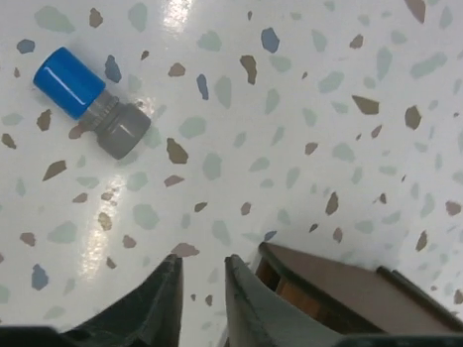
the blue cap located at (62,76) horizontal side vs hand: left
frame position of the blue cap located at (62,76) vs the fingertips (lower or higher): higher
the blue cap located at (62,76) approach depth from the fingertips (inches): 4.3
